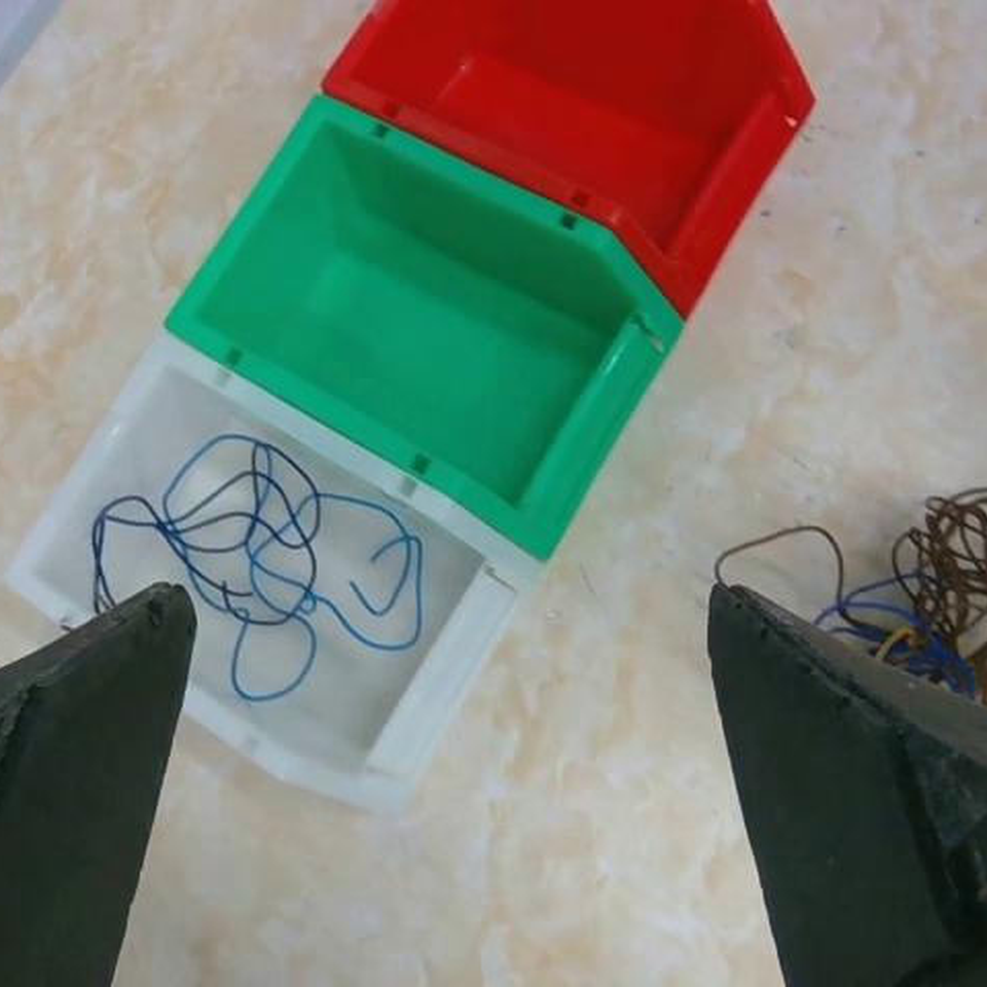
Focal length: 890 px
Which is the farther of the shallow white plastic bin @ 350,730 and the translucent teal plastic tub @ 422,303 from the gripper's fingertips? the translucent teal plastic tub
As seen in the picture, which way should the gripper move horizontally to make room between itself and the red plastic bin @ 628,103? left
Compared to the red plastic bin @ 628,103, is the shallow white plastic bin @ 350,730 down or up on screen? down
